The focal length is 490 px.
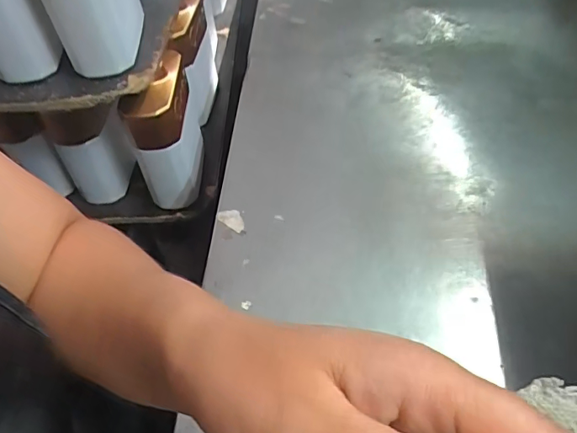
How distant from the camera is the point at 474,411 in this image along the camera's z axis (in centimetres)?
12.9

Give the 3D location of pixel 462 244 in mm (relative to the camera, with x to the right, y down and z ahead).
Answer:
(130, 21, 366)

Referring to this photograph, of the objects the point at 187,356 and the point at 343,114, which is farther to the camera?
the point at 343,114

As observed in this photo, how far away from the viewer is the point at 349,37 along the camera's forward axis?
0.519 m

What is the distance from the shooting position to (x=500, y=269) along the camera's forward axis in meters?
0.368

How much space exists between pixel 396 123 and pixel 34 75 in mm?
308

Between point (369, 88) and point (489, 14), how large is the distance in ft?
0.439

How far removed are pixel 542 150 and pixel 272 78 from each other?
25.7cm

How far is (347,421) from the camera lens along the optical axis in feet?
0.423

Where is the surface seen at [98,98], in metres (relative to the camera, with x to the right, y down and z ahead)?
(-0.154, -0.095, 0.398)

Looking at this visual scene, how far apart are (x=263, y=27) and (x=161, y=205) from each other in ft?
0.737

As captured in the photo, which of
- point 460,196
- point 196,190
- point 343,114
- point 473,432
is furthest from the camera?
point 196,190

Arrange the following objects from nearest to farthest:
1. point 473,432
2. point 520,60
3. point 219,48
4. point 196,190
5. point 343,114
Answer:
point 473,432 < point 343,114 < point 520,60 < point 196,190 < point 219,48

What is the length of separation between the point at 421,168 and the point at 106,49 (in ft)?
0.878

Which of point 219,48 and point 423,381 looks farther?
point 219,48

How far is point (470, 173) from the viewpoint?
1.293ft

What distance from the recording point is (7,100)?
1.317 ft

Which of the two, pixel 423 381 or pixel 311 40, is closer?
pixel 423 381

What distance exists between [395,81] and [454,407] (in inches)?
14.34

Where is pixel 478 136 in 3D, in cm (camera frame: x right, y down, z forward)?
(16.0, -6.8, 41.3)

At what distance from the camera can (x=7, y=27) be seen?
373 millimetres

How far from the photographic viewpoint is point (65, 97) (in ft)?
1.305

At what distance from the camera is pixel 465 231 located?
370 millimetres
